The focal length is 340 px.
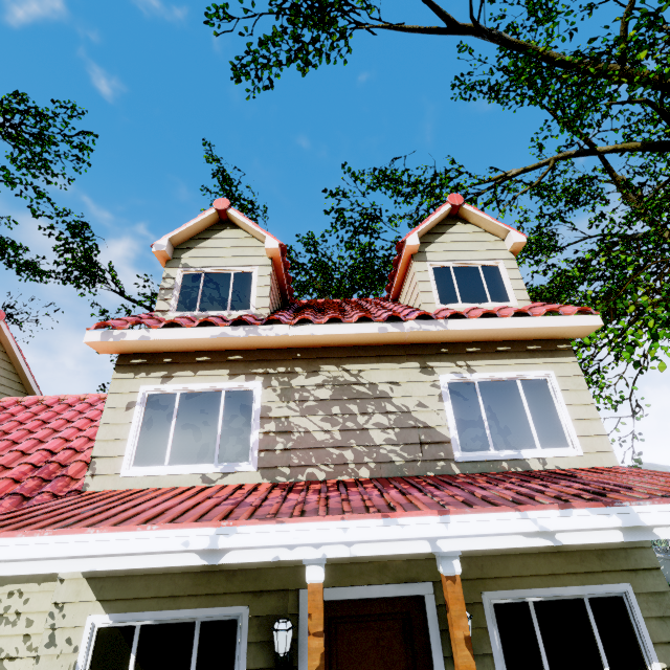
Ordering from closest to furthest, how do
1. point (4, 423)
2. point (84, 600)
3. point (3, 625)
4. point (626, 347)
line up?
point (84, 600) → point (3, 625) → point (626, 347) → point (4, 423)

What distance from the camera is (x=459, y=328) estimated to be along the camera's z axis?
5594 millimetres

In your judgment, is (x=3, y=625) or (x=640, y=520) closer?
(x=640, y=520)

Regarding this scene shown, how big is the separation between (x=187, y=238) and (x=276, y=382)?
12.4 ft

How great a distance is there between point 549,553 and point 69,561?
557 centimetres

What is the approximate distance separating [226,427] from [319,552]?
294 centimetres

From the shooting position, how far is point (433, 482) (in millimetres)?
4391

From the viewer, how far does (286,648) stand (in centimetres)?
387

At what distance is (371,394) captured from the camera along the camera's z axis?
5.56 m

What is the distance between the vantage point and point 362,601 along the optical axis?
4.35 m

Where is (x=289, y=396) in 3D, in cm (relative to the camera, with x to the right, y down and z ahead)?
(-75, 101, 552)

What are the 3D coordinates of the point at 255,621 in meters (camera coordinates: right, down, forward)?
(-0.99, 3.60, 4.21)

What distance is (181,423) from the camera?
535cm

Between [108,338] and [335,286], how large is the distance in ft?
50.2

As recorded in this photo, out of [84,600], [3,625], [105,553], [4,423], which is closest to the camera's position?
[105,553]

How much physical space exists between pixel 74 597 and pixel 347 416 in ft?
13.8

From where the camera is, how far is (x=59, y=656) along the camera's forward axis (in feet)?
13.2

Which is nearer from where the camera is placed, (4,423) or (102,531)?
(102,531)

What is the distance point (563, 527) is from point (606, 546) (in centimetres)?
270

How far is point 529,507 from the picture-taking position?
302 cm

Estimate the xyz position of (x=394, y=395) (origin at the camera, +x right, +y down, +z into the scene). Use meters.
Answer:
(0.98, 1.00, 5.55)

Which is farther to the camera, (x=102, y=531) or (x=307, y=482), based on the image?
(x=307, y=482)

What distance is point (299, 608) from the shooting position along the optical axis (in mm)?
4250
